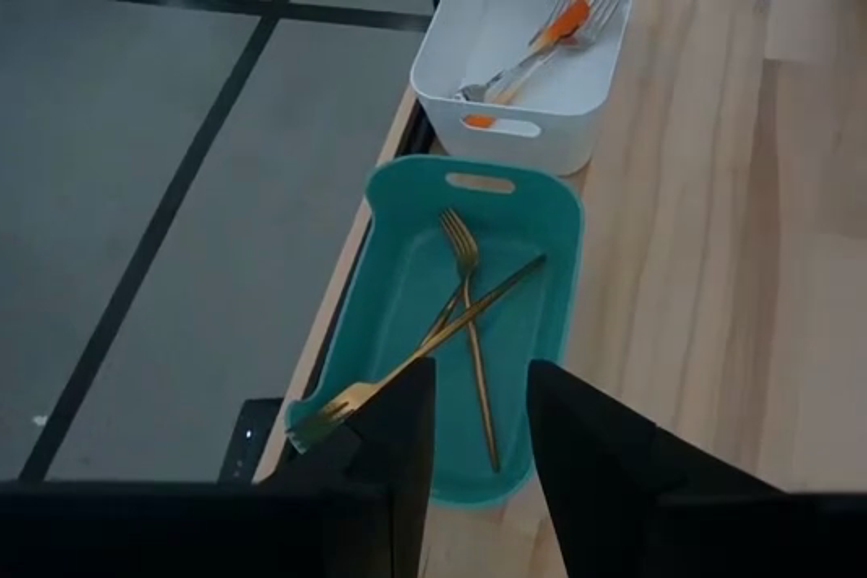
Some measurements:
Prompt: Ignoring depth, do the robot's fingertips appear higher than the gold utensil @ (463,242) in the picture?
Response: No.

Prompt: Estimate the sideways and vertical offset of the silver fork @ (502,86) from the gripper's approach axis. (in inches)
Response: The in-plane displacement from the gripper axis to the silver fork @ (502,86) amounts to 1.5 in right and 2.8 in up.

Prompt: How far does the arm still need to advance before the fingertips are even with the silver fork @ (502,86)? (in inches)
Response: I'd say 15.1 in.

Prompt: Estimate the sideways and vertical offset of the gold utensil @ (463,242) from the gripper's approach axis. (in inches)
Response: Aligning the claw with the gold utensil @ (463,242) in the end effector's frame takes 0.1 in right and 1.6 in down.

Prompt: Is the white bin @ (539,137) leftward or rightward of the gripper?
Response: Should be right.

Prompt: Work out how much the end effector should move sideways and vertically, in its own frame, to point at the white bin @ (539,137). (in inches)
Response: To line the gripper up with the white bin @ (539,137) in its own frame, it should move 2.2 in right and 1.4 in up.

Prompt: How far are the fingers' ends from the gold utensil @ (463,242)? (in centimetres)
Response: Estimated at 29.3 cm.

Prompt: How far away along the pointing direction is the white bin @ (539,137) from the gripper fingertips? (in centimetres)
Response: 28.6 cm or so.

